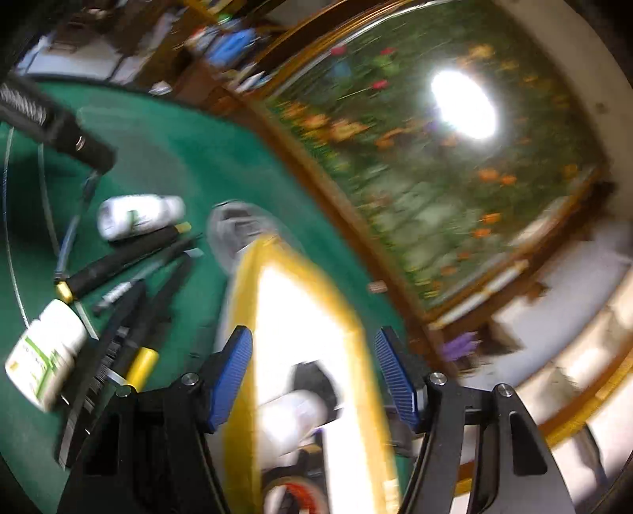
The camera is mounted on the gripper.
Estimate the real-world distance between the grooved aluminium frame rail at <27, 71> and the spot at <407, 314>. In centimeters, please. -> not found
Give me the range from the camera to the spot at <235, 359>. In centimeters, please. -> 9.0
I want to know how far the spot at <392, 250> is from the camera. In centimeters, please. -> 142.8
